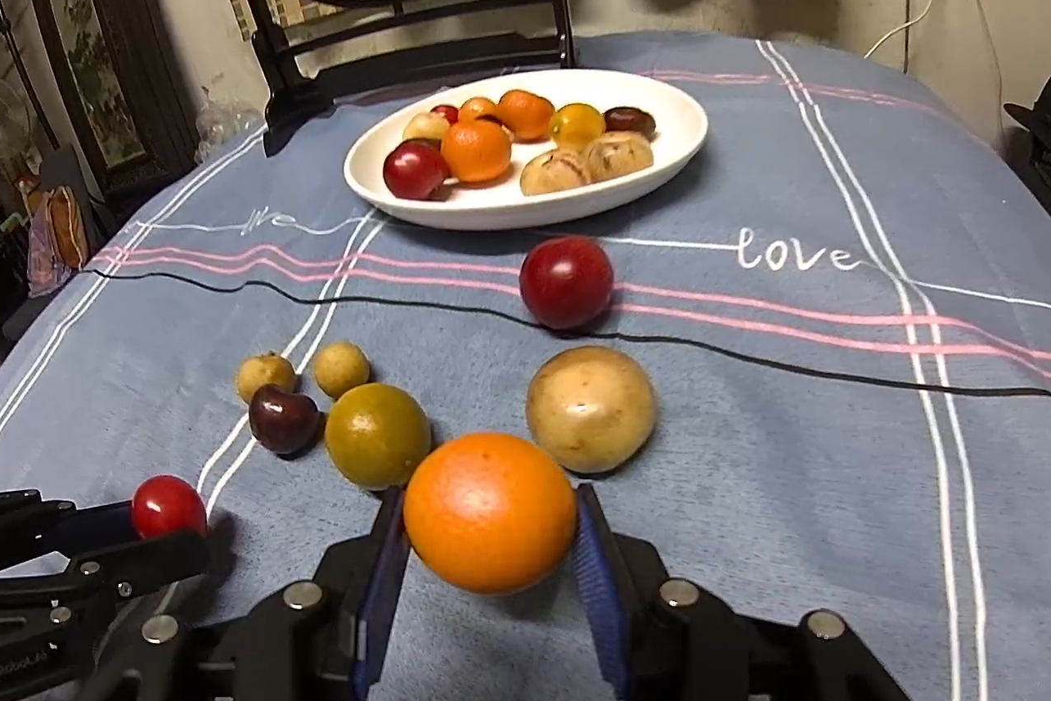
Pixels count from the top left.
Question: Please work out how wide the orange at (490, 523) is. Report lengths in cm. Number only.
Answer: 3.8

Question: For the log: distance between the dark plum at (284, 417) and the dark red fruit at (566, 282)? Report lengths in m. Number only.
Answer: 0.129

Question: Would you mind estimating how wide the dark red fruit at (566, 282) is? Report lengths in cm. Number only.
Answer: 4.1

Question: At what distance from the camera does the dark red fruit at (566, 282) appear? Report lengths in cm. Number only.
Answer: 20.3

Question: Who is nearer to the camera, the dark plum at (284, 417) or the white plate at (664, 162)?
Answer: dark plum

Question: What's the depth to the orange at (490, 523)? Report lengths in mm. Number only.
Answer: 100

